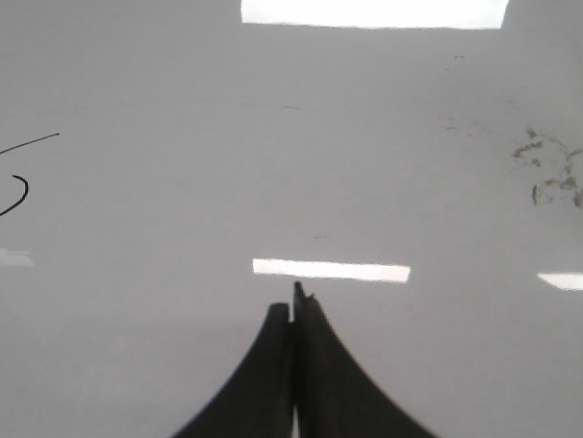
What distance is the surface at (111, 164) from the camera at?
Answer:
347 mm, roughly.
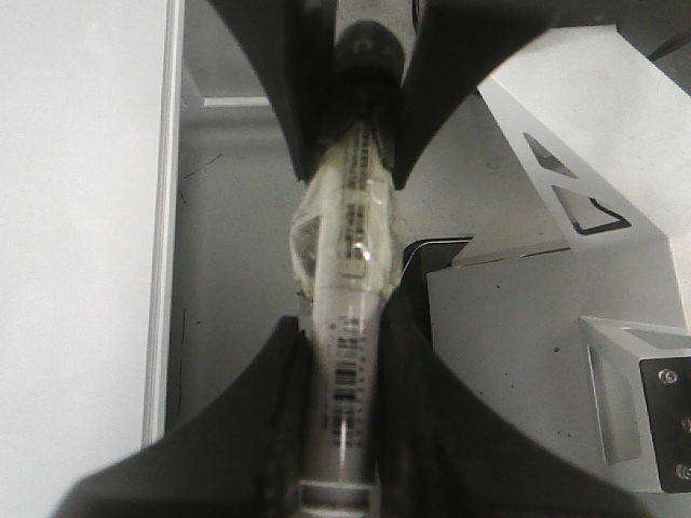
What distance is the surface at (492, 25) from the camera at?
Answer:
90 mm, roughly.
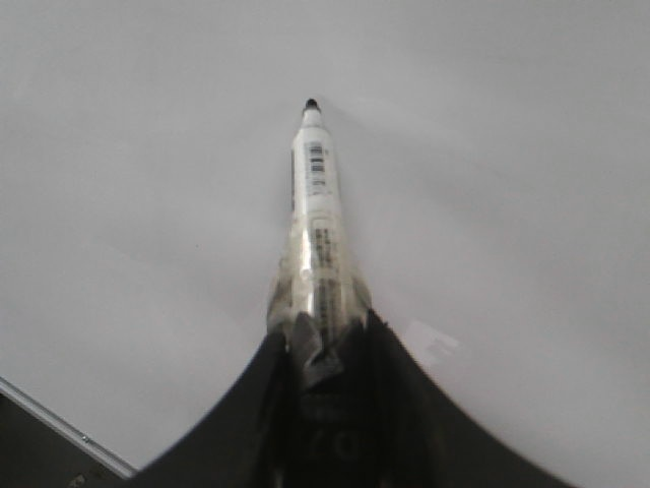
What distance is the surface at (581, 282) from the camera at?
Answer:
170 mm, roughly.
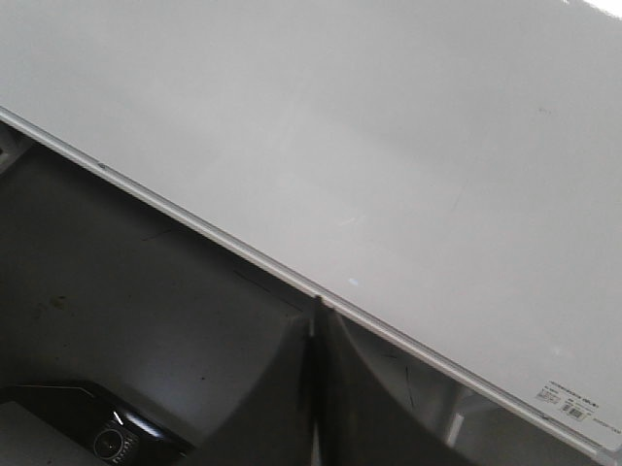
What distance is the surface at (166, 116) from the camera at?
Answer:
468 mm, roughly.
